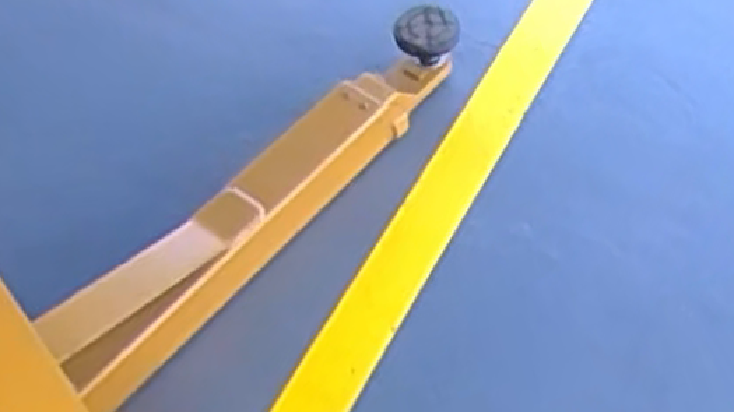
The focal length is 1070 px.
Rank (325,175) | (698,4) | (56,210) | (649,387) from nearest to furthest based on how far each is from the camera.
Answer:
(649,387) → (325,175) → (698,4) → (56,210)

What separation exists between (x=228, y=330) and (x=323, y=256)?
17.5 centimetres

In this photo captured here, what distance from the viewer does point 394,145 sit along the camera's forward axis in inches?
67.87

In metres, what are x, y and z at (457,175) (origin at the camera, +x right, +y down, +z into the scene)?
(0.147, -0.050, 1.719)

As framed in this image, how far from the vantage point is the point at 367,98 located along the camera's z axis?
1701 millimetres

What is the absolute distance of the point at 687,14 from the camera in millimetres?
1832

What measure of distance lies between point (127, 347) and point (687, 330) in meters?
0.768

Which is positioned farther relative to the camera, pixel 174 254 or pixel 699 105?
pixel 699 105

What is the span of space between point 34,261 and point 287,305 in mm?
654

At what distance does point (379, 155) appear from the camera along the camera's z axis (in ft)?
5.593

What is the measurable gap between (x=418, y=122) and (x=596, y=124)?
0.293 metres

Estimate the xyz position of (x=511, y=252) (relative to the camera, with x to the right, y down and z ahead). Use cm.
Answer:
(21.8, 6.9, 161.7)

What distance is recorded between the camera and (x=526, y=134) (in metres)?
1.739

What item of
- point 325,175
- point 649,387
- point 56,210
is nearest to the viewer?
point 649,387

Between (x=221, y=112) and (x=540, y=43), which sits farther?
(x=221, y=112)

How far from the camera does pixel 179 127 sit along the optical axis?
200.8cm

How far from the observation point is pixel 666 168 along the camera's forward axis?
168.1 centimetres

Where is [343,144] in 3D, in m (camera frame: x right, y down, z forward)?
(-0.036, -0.096, 1.661)

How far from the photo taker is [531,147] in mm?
1728

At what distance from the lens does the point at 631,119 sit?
174.4cm

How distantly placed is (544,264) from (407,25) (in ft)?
1.476

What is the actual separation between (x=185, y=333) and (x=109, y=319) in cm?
10.8

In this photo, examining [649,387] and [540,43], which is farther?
[540,43]
